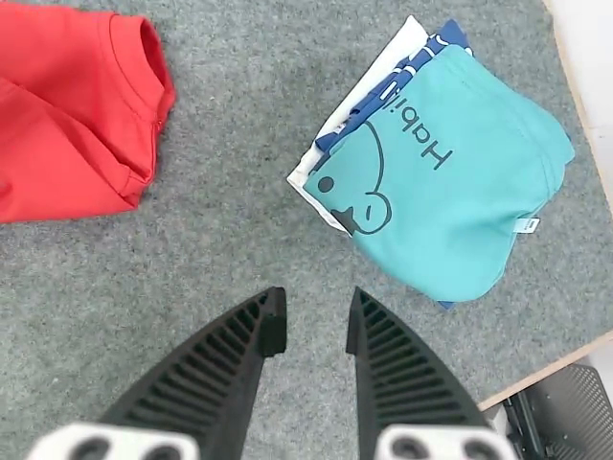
**Looking at this photo, what's the depth of pixel (340,438)?**
31.2 cm

**How far is pixel (147,209) from where the picture was taken?**
28.6 cm

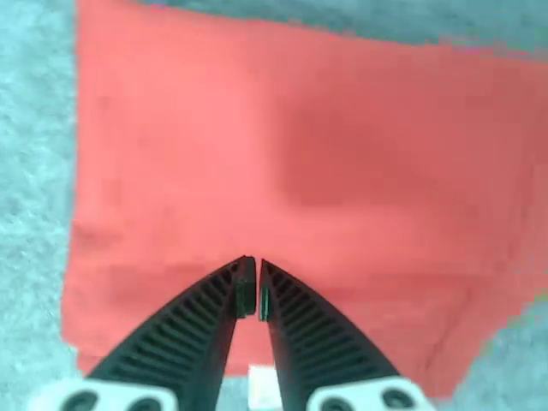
**Looking at this photo, what's the depth of pixel (441,36)?**
13.6 cm

**How far is pixel (318,324) from where the picture was taken?**
10.0 cm

